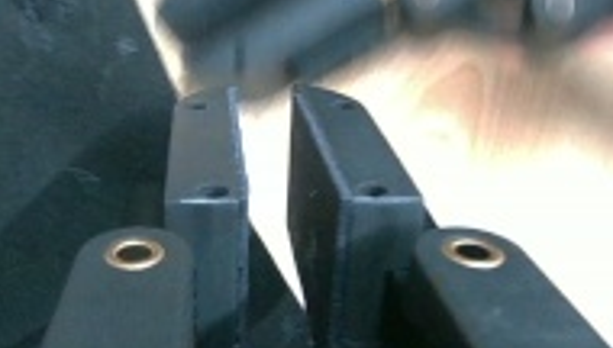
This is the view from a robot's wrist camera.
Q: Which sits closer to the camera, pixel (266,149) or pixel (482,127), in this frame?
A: Pixel (266,149).
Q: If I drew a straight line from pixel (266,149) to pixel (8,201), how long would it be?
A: 6.3 cm.
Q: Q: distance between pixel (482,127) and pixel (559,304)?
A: 16.0 cm.
